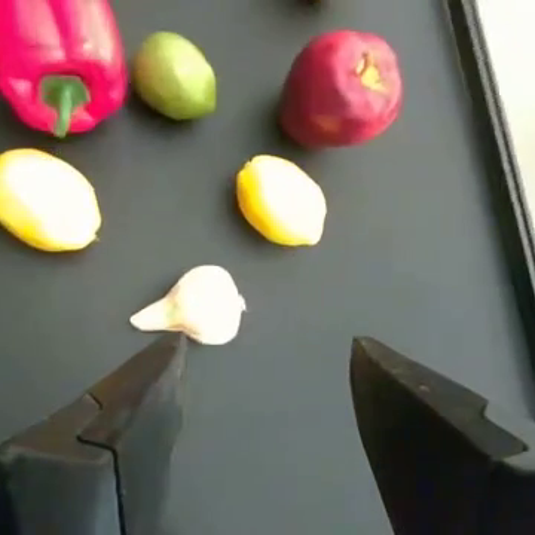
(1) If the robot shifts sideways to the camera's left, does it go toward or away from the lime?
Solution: Toward.
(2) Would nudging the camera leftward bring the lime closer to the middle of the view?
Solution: Yes.
